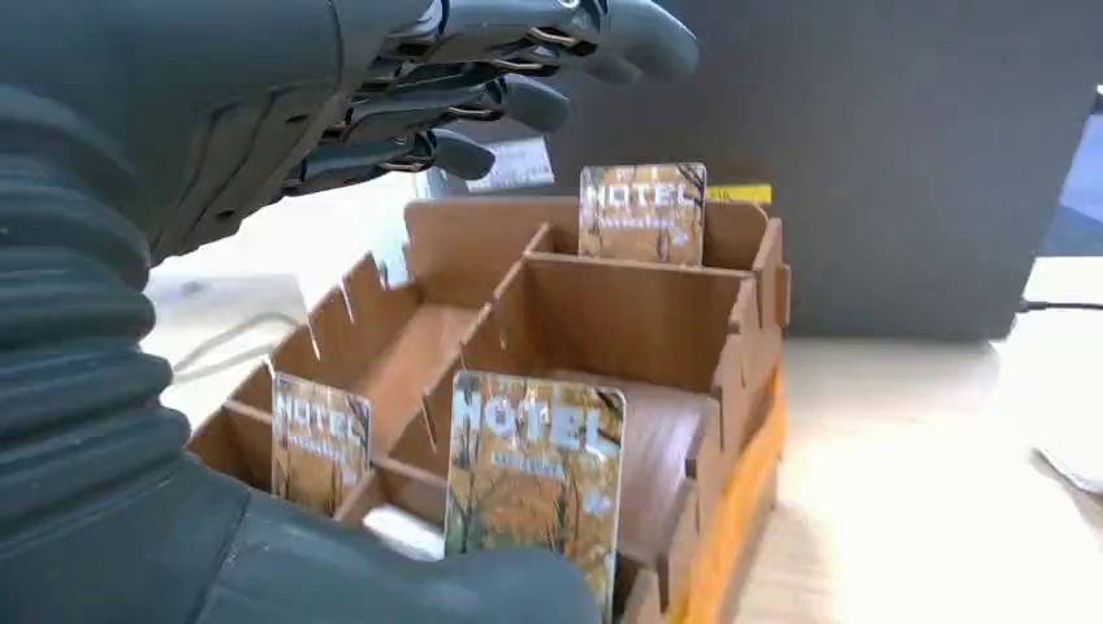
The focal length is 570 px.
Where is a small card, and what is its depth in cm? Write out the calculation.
Location: (641, 211)
Edges: (581, 211), (703, 214)
Size in pixels = √((703 - 581)² + (214 - 211)²) = 122 px
Real size ≈ 4.7 cm
Distance = focal length × real size / size in pixels = 570 × 4.7 / 122 = 22.0 cm
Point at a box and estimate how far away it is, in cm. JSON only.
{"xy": [660, 330], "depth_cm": 20.4}
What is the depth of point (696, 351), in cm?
20.1
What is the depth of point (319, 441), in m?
0.180
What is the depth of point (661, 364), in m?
0.212
